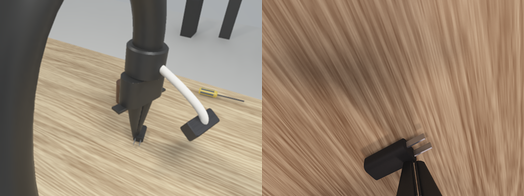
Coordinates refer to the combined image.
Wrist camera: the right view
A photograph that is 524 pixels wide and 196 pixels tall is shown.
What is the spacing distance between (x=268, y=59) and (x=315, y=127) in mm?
63

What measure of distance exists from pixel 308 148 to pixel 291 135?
19 millimetres

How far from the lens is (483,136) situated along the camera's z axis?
156 mm

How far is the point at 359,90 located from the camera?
12.9 centimetres

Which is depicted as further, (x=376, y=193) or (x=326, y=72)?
(x=376, y=193)

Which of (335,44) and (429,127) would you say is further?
(429,127)

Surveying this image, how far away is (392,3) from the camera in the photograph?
10.1 centimetres

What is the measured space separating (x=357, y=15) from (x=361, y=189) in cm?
17.6

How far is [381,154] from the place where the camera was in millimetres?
148

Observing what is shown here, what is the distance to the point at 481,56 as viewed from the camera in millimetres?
119

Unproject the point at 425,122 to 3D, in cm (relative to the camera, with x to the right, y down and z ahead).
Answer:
(2.8, 2.2, 14.6)

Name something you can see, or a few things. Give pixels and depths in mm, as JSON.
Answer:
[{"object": "plug", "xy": [394, 157], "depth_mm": 143}]

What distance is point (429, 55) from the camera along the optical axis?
118 mm

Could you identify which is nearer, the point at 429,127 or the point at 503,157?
the point at 429,127

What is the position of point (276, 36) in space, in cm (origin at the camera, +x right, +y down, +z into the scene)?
(-7.6, -4.0, 10.8)

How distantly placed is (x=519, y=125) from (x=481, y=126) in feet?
0.12

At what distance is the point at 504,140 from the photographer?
0.16m

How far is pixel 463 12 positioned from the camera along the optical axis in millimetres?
105
